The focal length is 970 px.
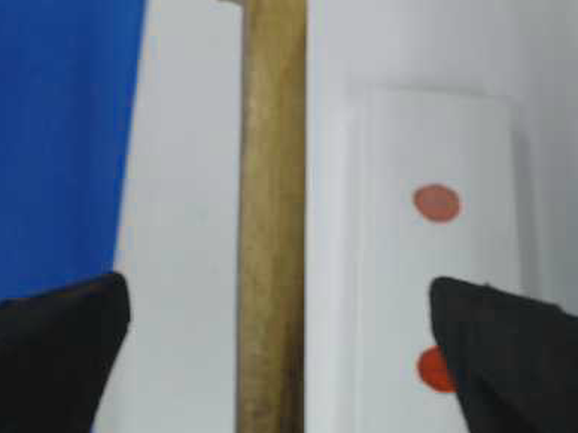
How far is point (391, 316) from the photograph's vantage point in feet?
1.032

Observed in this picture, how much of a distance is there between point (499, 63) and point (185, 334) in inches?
6.76

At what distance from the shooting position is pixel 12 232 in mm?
345

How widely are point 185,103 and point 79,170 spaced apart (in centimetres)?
5.0

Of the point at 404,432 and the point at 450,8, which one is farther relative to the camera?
the point at 450,8

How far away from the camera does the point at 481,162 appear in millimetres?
341

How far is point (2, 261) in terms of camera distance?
0.340m

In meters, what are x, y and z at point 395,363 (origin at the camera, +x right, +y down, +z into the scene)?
(0.034, 0.047, 0.308)

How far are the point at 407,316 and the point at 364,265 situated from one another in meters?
0.023

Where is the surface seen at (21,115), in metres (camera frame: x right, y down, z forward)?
(-0.101, -0.038, 0.368)

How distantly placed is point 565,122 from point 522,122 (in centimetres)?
1.7

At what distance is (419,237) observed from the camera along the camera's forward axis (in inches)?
12.81

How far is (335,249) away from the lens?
0.346m

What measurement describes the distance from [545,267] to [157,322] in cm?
14.1

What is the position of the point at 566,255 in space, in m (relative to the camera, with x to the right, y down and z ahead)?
(0.102, 0.014, 0.354)

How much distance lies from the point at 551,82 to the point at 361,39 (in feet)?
0.260

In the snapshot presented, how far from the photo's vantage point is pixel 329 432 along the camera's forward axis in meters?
0.314

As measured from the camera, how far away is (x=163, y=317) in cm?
33.4

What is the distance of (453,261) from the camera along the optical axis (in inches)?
12.62
